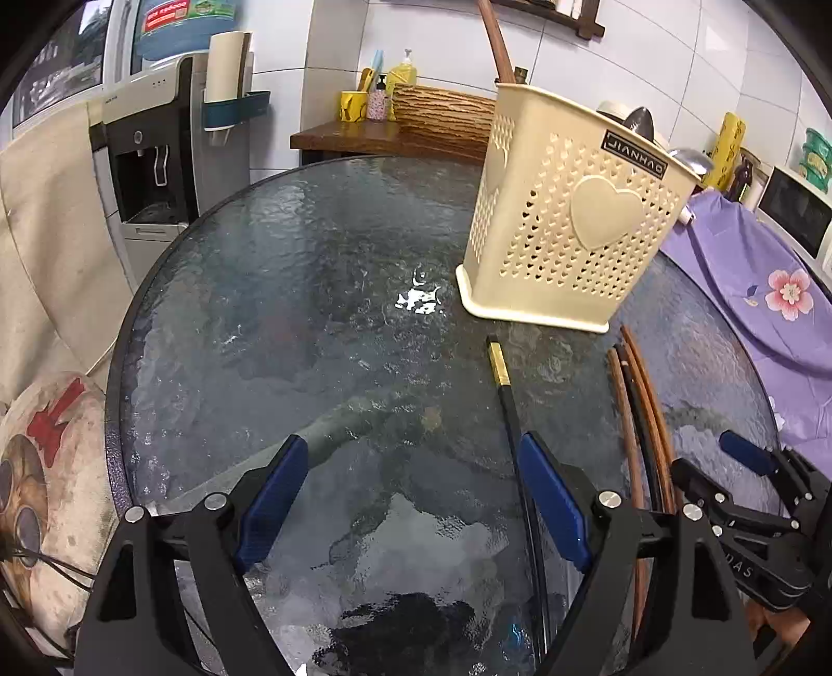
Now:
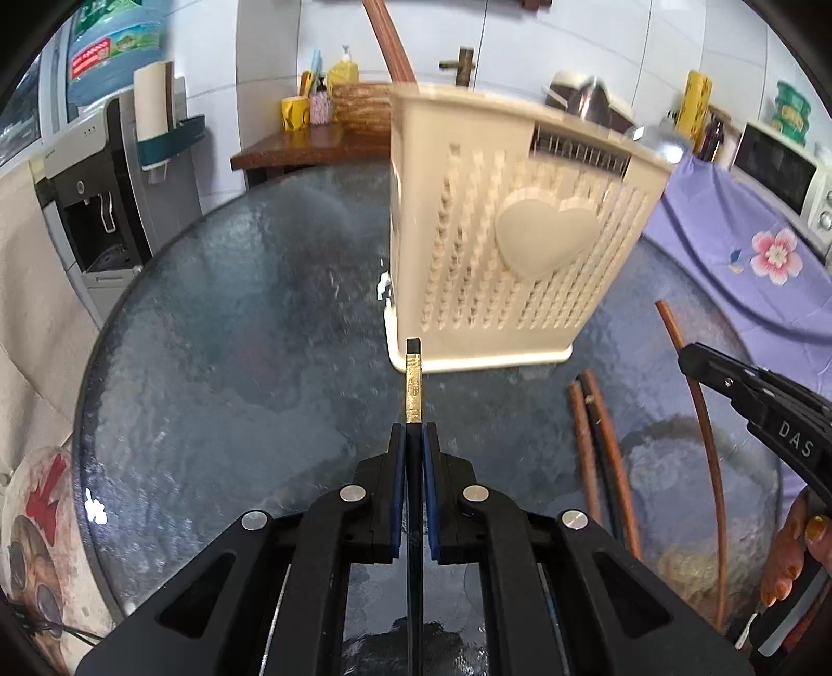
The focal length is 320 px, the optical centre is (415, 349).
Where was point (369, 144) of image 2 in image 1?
[424, 143]
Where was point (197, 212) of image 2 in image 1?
[247, 183]
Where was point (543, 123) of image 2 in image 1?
[613, 127]
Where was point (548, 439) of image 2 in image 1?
[592, 389]
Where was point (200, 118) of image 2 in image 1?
[266, 94]
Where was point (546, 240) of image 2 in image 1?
[604, 217]
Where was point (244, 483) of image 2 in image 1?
[321, 388]
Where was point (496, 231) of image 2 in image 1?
[571, 203]
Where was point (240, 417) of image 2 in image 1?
[321, 332]
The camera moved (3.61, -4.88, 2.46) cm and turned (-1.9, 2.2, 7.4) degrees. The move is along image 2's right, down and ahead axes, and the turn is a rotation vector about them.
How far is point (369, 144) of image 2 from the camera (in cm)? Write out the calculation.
In image 1: (424, 143)
Lens distortion: too large to triangulate
Depth by eye ~ 58.8 cm
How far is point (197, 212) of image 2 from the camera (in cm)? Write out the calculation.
In image 1: (247, 183)
Lens distortion: too large to triangulate
Depth by eye ~ 68.6 cm
